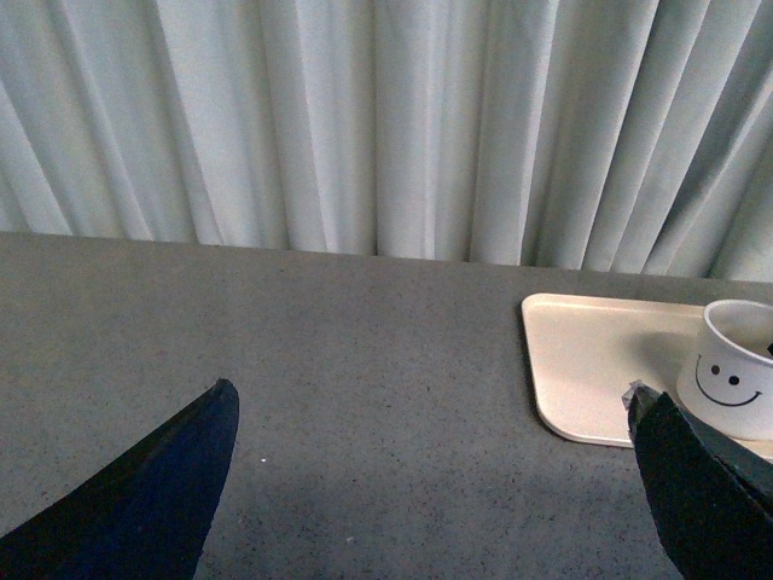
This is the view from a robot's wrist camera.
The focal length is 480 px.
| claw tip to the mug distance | 0.387 m |
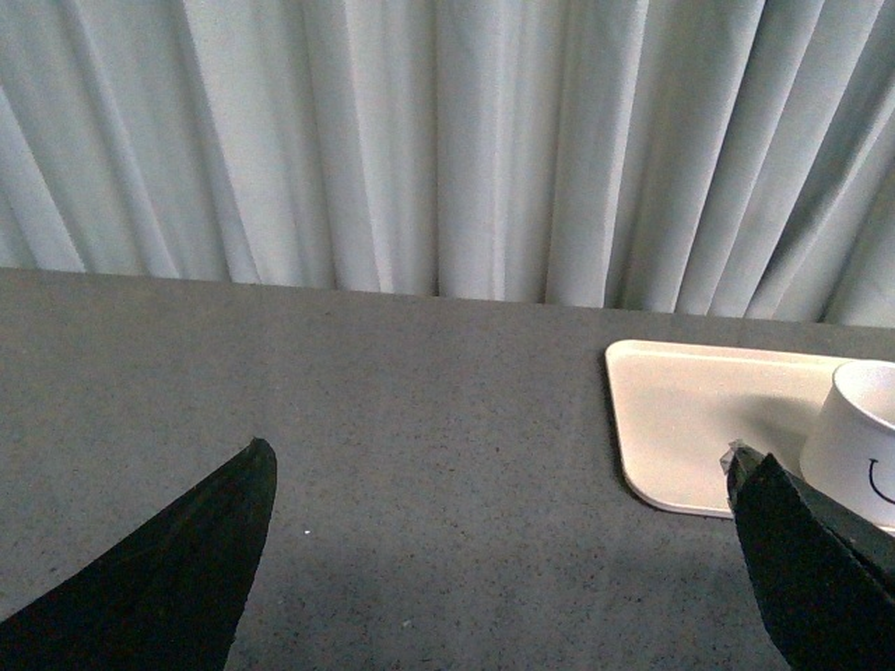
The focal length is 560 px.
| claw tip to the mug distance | 0.391 m |
